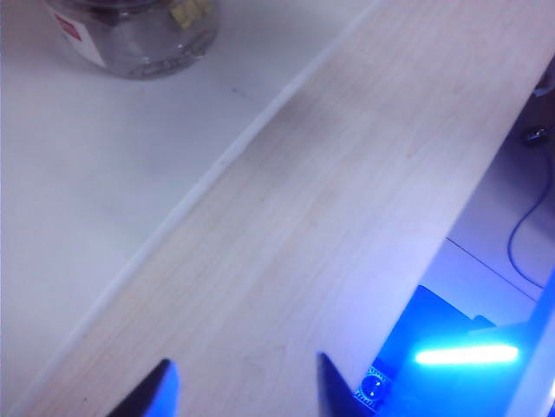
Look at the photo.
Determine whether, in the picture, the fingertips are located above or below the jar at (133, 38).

In the picture, the fingertips are below the jar at (133, 38).

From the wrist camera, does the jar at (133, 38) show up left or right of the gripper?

left

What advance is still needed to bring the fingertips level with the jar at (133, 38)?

19 centimetres more.

